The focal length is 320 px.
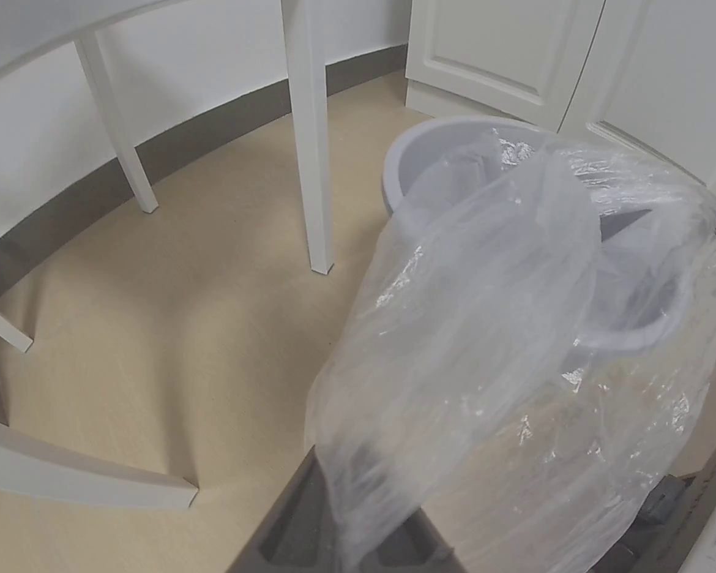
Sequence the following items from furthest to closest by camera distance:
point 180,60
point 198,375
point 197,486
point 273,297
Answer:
point 180,60 → point 273,297 → point 198,375 → point 197,486

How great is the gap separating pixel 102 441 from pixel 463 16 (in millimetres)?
955

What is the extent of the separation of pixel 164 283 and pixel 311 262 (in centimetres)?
22.5

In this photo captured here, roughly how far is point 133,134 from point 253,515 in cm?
64.6

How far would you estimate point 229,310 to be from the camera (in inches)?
15.85

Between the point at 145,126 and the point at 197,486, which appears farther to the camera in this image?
the point at 145,126

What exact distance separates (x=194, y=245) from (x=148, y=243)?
9.2 centimetres

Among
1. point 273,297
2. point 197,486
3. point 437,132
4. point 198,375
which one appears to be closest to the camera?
point 437,132

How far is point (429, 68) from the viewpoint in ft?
2.167

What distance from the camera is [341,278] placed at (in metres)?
0.441

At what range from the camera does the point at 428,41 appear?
24.14 inches

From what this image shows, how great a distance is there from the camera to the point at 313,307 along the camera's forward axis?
16.23 inches

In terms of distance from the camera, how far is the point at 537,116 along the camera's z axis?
0.578 meters

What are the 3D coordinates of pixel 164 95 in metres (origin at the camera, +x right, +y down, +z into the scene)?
(-0.371, -0.369, 0.487)

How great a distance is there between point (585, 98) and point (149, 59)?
830 mm

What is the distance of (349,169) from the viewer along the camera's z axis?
1.978 feet

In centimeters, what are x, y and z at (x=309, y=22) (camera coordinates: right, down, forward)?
(-3.5, -20.2, 19.6)

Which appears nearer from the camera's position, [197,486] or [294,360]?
[197,486]

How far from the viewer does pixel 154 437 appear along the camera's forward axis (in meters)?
0.299

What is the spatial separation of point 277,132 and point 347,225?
367mm

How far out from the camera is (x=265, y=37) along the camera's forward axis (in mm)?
572

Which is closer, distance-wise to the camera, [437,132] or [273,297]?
[437,132]

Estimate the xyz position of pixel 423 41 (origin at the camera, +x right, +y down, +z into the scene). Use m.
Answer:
(0.159, -0.573, 0.621)
